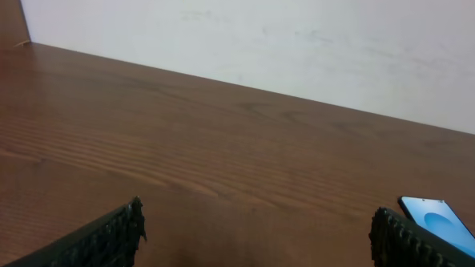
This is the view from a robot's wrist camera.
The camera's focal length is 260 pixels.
What lateral correction lines the TCP up with the phone near 429,212, in centimetres? Answer in a sentence.

Centering the tool tip on the phone near 429,212 calls for a sideways translation of 23.8 cm to the right.

Project the fingertip-to-phone near 429,212 vector onto the approach axis: how long is it, in centimetres? Answer in a sentence.

The axial distance from the jaws to the phone near 429,212 is 20.0 cm.

